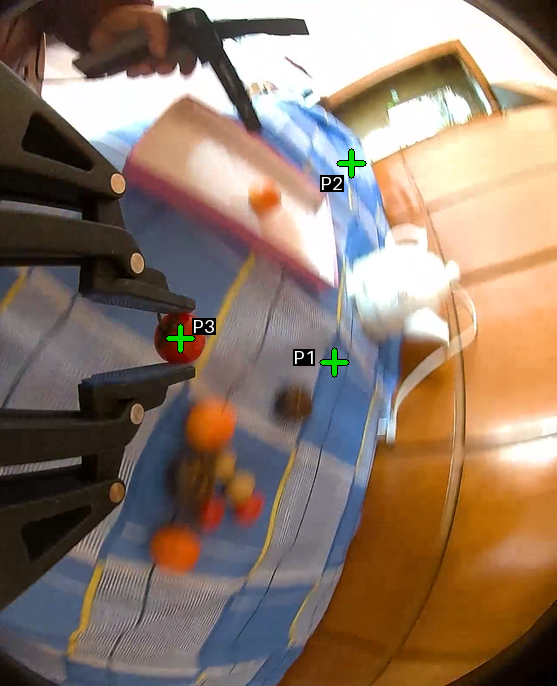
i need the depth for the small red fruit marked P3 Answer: 11 centimeters.
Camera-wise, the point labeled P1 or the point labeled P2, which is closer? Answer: The point labeled P1.
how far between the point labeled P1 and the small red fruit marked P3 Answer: 28 centimeters.
